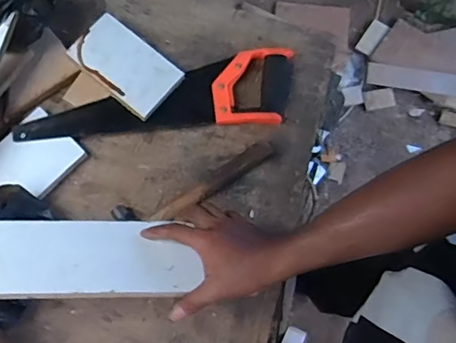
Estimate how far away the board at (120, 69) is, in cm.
77.0
